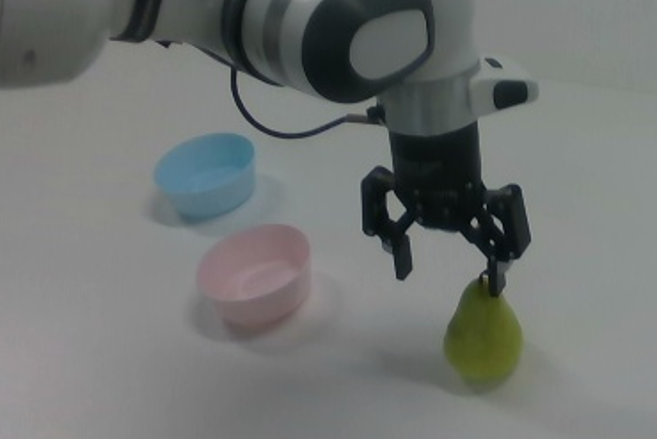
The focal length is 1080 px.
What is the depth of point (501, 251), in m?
0.915
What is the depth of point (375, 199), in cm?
93.9
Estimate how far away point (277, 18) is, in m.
0.752
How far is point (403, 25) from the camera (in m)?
0.767
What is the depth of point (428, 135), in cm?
87.8
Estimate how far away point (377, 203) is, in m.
0.944
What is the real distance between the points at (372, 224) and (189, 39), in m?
0.244
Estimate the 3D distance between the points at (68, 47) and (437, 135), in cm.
34.5
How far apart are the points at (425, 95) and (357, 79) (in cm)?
8.9
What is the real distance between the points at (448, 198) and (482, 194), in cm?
3.0
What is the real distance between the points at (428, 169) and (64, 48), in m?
0.340
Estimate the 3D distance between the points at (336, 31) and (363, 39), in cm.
2.1
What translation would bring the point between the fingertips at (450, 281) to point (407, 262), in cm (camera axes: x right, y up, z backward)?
-3.9, 1.6, -1.4
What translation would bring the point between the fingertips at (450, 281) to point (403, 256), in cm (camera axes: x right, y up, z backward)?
-4.2, 2.1, -0.7
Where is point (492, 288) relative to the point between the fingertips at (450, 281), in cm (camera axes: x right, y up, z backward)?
3.8, -0.2, 3.1
